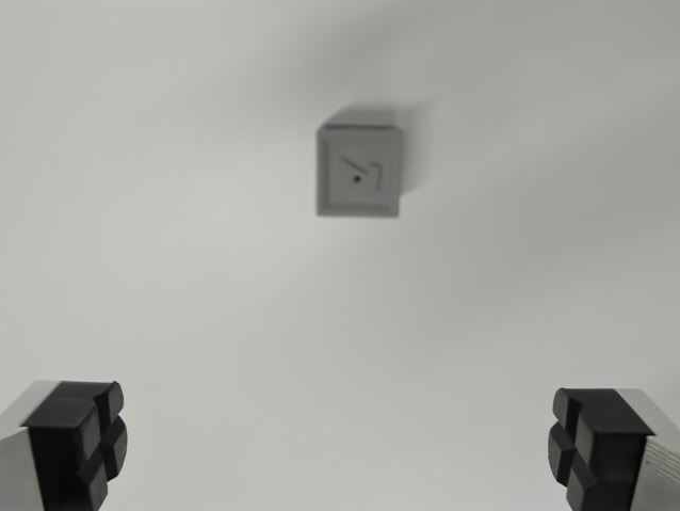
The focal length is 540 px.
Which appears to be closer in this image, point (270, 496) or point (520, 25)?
point (520, 25)

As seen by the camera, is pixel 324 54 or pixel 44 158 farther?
pixel 44 158

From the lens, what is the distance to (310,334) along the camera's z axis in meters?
0.433

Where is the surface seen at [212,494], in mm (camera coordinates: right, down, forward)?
(-113, 212, 483)

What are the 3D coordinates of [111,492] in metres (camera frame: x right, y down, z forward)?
(-0.203, 0.211, 0.486)

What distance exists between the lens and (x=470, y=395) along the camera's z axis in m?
0.444

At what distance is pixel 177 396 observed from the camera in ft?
1.492

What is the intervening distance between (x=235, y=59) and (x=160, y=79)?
2.14 inches

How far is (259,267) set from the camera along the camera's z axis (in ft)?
1.371

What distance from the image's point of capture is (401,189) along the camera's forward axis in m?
0.396

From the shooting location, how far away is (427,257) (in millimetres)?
410

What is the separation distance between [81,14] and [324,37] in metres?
0.164

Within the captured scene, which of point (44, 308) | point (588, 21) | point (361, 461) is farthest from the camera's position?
point (361, 461)

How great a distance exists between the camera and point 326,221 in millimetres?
405

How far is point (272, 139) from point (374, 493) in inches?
12.42

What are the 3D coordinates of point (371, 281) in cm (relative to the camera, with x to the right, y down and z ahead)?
(2.4, 2.0, 41.8)

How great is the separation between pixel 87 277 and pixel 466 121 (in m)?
0.310

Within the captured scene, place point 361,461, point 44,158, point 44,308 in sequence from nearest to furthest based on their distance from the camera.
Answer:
point 44,158, point 44,308, point 361,461

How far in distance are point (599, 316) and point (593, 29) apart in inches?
8.23

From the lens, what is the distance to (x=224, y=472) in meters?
0.476

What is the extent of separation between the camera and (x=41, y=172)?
403 millimetres

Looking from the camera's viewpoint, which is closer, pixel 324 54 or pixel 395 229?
pixel 324 54

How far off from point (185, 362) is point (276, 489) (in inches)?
5.59
